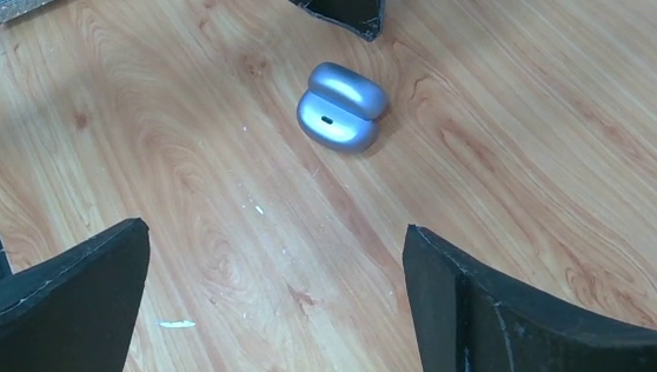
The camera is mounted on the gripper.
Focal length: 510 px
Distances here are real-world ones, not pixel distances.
From the point at [602, 71] to the point at [1, 313] it is 38.9 centimetres.
The Euclidean distance from the point at [573, 336] to the point at [415, 177] measures 30.4 centimetres.
The camera's distance to the point at [650, 257] comes out to 32.6 centimetres.
Seen from the camera, the point at [602, 71] lies at a depth of 36.4 centimetres.
The straight-line distance between the point at [650, 257] and the point at [0, 314] is 35.5 centimetres.
The camera is separated from the point at [1, 313] by 7.7 centimetres.
Seen from the camera, the point at [231, 227] lies at a depth of 38.7 centimetres.
